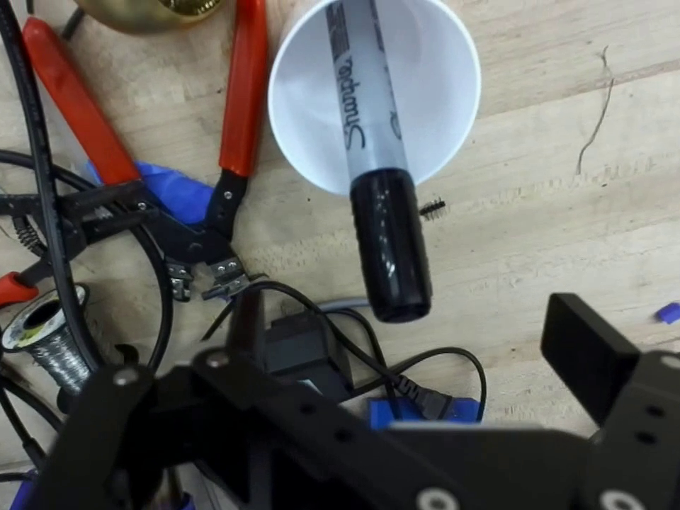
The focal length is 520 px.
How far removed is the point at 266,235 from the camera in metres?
0.299

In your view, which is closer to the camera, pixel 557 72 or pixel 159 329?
pixel 557 72

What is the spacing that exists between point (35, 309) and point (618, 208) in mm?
341

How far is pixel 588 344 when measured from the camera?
0.458 ft

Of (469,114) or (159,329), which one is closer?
(469,114)

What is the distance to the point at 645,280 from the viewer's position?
13.48 inches

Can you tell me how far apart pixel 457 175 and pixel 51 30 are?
21.0 cm

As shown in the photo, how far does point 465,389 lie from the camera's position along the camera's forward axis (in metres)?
0.382

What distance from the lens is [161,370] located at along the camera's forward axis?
0.344 metres

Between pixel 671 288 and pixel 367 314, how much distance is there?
0.196 m

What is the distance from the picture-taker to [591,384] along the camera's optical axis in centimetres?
13.9

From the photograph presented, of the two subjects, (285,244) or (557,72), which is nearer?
(557,72)

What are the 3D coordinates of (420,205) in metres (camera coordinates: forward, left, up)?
(0.298, -0.045, 0.028)

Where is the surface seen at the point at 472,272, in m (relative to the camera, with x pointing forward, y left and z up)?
(0.326, -0.081, -0.011)

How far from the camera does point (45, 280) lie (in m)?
0.295

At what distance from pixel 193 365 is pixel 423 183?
0.679 ft

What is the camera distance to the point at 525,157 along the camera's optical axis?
288mm

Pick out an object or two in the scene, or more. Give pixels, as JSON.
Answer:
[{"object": "marker", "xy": [378, 144]}]
